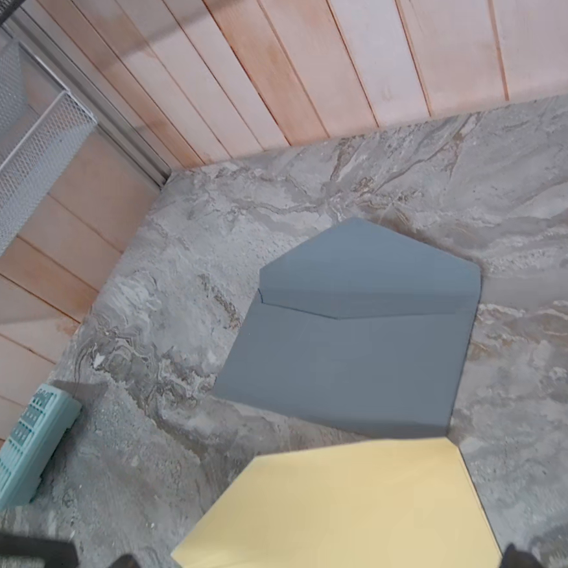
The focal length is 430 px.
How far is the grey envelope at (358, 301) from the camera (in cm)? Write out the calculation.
Actual size ≈ 17.7 cm
Opposite edges: (326, 425), (378, 225)
Apparent size = √((378 − 326)² + (425 − 225)²) = 207 px
Depth = focal length × actual size ÷ apparent size = 430 × 17.7 ÷ 207 = 36.8 cm
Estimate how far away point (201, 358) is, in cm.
44.6
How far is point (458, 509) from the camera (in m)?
0.254
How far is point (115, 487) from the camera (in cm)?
41.9
